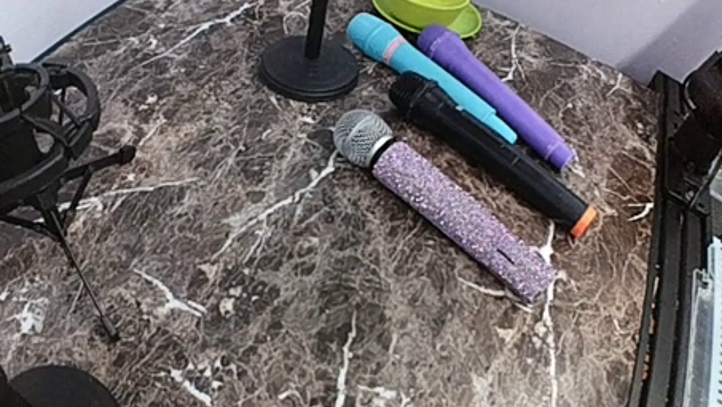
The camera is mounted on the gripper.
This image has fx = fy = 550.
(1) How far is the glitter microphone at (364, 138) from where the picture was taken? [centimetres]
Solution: 47 cm
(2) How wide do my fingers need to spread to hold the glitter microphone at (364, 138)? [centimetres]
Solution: 4 cm
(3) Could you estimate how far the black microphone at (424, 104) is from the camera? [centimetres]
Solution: 53 cm
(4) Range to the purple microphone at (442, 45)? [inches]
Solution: 23 in
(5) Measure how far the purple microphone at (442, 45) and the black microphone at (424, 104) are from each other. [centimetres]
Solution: 12 cm
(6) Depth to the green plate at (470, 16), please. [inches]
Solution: 27 in
